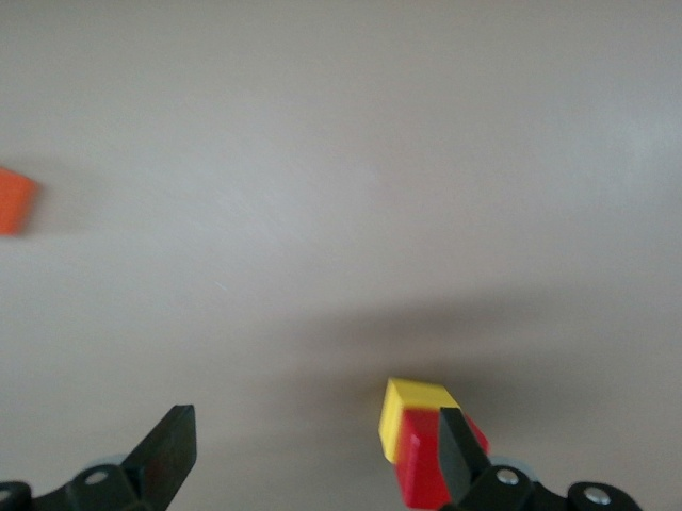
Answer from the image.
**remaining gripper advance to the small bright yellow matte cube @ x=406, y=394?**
about 6.0 inches

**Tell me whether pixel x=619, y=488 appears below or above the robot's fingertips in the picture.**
below

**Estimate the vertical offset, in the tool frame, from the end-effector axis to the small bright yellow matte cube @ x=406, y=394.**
down 2.2 inches

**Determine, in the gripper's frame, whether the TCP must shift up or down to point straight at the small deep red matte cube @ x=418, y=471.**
down

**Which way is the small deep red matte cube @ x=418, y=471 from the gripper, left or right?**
right

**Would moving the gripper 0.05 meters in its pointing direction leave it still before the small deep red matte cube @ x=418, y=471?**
yep

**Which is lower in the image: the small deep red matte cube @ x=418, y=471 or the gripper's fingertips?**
the small deep red matte cube @ x=418, y=471

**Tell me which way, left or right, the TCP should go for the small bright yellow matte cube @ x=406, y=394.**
right

